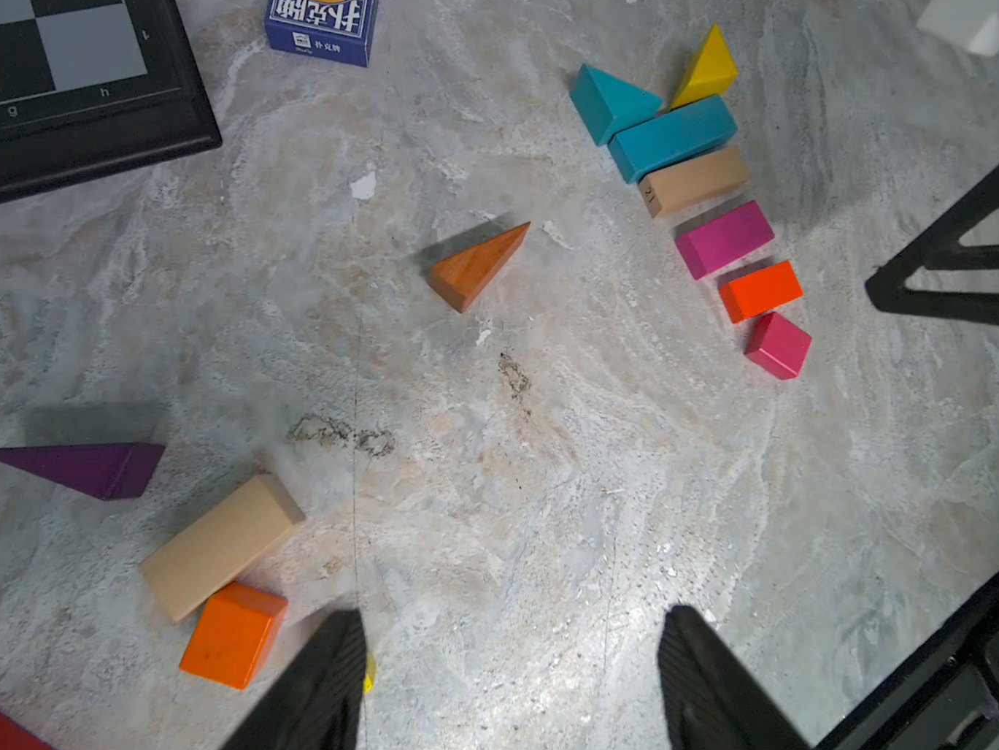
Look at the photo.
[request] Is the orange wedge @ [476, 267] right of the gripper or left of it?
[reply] The orange wedge @ [476, 267]? left.
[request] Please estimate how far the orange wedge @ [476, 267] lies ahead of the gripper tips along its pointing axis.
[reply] That'd be 19.5 cm.
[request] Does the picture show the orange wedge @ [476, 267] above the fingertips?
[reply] Yes.
